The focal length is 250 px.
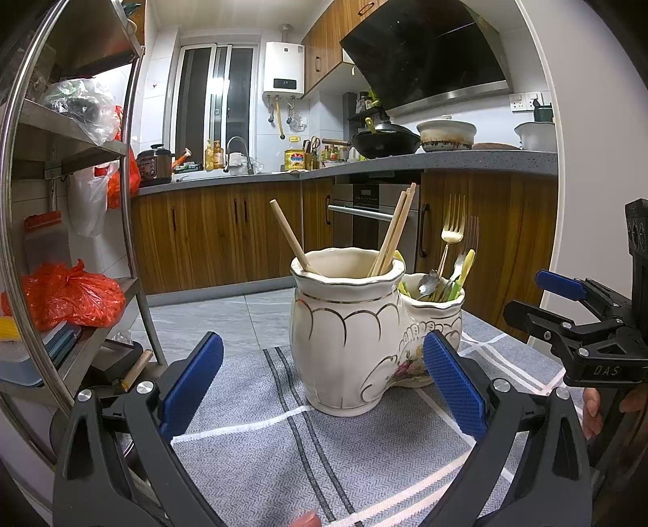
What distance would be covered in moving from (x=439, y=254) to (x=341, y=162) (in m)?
1.18

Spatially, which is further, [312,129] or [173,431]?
[312,129]

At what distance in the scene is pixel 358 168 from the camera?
0.88 metres

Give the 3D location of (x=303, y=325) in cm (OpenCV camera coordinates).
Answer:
(-1.3, 4.1, 17.1)

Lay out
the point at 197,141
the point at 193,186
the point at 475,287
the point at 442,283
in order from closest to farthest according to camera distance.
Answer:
the point at 442,283, the point at 475,287, the point at 193,186, the point at 197,141

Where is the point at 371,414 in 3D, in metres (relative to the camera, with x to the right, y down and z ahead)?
(0.046, 0.133, 0.193)

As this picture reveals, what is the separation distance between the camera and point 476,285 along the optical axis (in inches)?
20.01

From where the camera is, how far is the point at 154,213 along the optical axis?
124.8 centimetres

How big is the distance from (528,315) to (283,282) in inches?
64.95

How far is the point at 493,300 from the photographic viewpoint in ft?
1.52

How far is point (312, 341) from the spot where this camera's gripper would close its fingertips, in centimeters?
4.0

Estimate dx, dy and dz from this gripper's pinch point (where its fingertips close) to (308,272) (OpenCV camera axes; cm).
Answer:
(-0.9, -3.1, 3.6)

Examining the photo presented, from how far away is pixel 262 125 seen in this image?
185.4 cm

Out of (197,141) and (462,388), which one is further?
(197,141)

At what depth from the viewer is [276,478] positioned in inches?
5.09

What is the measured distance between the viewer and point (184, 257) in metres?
1.40

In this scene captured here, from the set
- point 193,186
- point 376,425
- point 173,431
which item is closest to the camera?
point 173,431

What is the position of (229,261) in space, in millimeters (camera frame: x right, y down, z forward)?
(-592, -30, 1529)

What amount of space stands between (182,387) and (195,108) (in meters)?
2.40

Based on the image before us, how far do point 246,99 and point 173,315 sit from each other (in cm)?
189.5

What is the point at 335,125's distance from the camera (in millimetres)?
1835

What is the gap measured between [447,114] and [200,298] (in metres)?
1.86

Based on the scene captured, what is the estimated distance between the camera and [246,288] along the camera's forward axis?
1.62 metres

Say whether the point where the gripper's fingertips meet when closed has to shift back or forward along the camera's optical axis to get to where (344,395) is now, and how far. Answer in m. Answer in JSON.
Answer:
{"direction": "forward", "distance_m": 0.044}

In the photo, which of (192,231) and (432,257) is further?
(192,231)

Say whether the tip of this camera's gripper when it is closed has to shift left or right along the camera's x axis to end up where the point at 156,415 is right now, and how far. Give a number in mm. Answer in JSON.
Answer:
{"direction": "left", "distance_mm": 50}

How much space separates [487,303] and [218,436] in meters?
0.57
